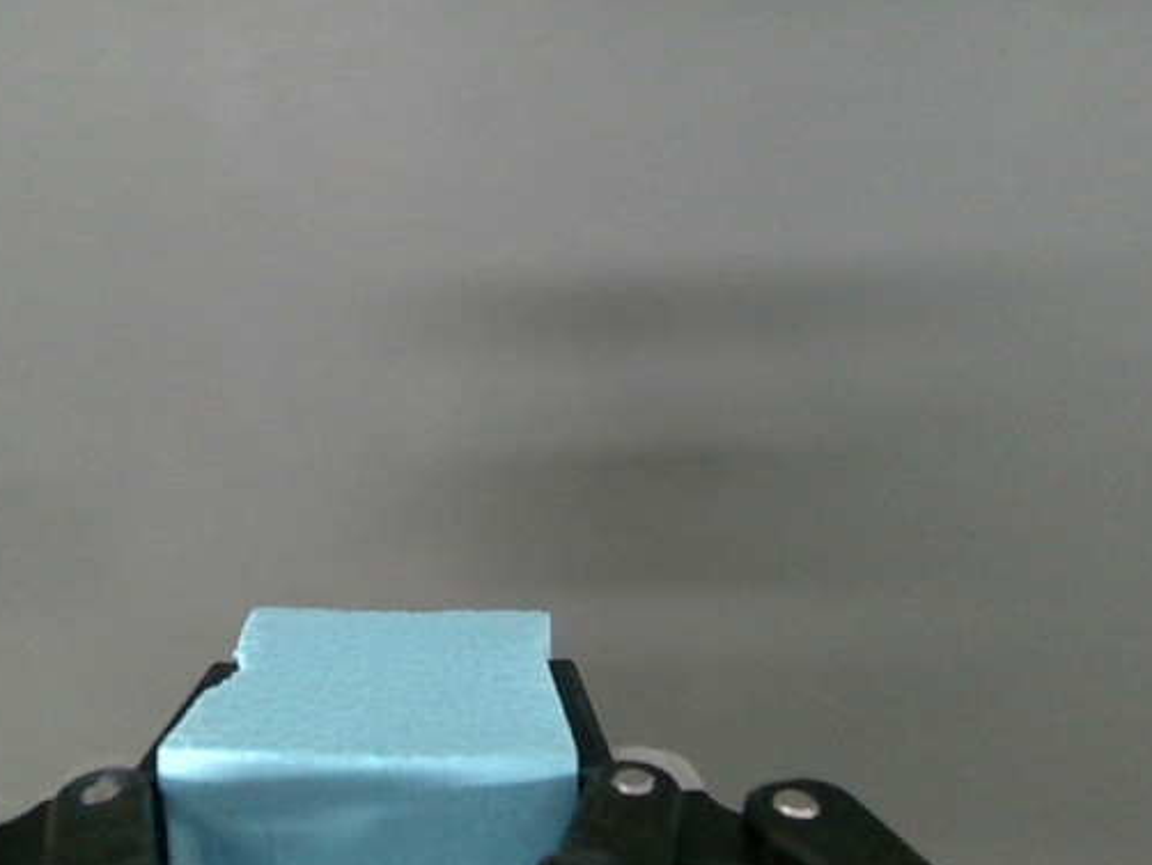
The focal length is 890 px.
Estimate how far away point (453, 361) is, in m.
0.403
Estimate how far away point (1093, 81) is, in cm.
36.1
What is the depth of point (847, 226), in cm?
38.1
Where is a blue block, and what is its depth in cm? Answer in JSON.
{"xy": [368, 788], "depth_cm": 11.3}
